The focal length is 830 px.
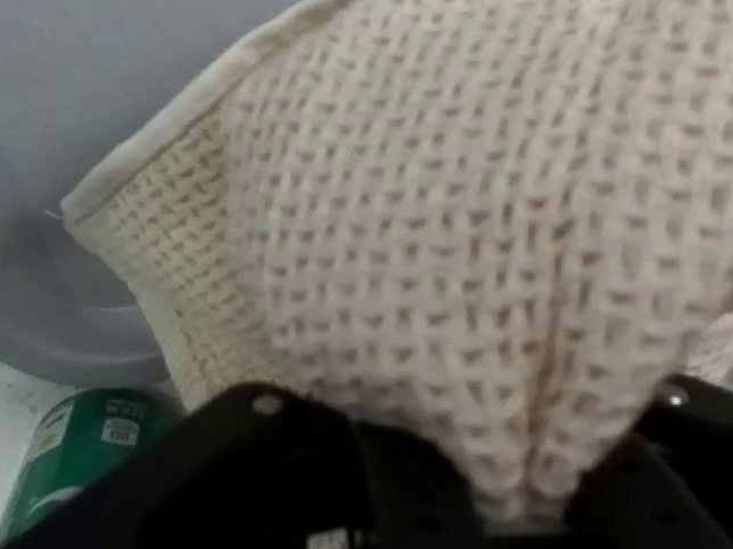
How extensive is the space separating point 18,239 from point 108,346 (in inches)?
1.70

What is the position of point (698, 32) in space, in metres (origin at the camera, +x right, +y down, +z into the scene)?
(0.041, -0.031, 0.110)

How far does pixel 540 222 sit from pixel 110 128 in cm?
16.5

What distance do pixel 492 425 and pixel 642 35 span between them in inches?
2.12

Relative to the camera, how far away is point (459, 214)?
0.110m

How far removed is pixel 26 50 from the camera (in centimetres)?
22.4

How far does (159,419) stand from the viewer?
258 millimetres

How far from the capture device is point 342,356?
0.115 metres

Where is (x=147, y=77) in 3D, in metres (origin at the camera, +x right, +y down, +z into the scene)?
(-0.063, -0.057, 0.233)

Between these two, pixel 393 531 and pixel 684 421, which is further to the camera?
pixel 684 421

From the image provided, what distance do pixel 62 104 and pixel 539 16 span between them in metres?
0.160

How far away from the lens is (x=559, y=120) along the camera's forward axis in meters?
0.111

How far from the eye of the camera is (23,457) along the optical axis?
274 mm

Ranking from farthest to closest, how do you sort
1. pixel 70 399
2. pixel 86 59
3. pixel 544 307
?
pixel 70 399
pixel 86 59
pixel 544 307

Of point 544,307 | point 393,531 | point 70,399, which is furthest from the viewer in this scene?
point 70,399

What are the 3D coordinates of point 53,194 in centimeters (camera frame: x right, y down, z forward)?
(-9.4, -2.4, 24.0)

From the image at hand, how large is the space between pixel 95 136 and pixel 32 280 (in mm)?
51

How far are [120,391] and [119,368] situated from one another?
15mm

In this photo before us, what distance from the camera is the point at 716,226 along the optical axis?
10.7 centimetres

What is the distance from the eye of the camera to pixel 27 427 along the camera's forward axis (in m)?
0.271

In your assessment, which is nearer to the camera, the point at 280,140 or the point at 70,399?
the point at 280,140

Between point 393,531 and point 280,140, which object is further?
point 280,140

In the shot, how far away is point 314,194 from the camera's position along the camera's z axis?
11.7 centimetres
